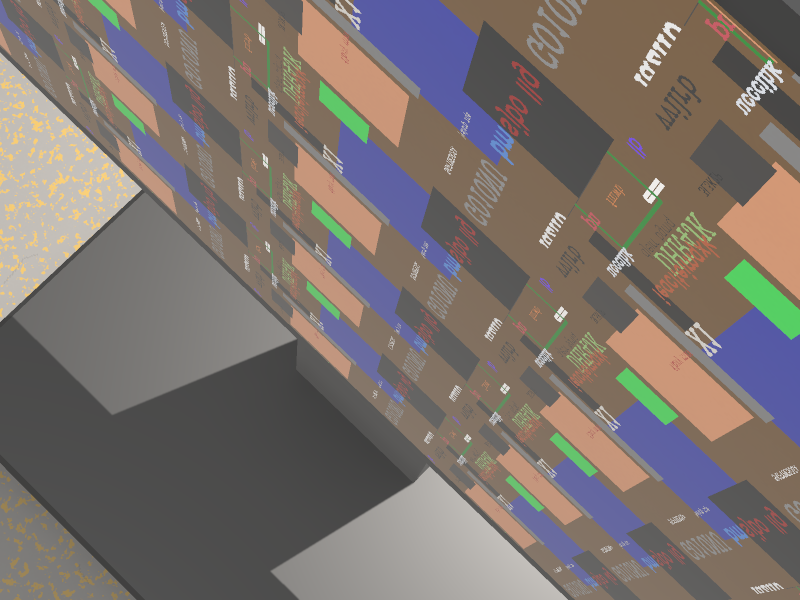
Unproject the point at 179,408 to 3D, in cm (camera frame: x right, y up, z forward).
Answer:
(-7.4, -3.6, 54.9)

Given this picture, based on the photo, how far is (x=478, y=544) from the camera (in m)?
0.55

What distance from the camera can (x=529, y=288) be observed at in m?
0.25

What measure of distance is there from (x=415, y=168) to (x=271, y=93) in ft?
0.13

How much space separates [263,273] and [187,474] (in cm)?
15.6

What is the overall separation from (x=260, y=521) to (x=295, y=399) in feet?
0.14

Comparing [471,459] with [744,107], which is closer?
[744,107]

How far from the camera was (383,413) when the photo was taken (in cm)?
42.8

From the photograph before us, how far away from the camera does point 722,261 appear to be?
18.6cm

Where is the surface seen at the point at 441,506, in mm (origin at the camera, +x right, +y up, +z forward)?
(14, -69, 547)

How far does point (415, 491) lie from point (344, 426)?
32 mm

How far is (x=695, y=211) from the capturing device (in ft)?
0.59

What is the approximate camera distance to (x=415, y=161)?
24.4cm

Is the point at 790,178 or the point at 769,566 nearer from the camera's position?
the point at 790,178

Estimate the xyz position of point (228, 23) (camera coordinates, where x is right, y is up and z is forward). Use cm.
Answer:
(-2.7, 4.4, 26.3)

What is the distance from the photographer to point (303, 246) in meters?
0.35

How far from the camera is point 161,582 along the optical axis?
53.5cm

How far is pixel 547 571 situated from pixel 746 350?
0.23m

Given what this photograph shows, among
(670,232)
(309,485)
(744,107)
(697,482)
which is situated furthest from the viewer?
(309,485)

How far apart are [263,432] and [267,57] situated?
0.985ft

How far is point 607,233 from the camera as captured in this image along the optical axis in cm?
20.7

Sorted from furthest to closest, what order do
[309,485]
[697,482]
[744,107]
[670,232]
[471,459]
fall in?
[309,485], [471,459], [697,482], [670,232], [744,107]
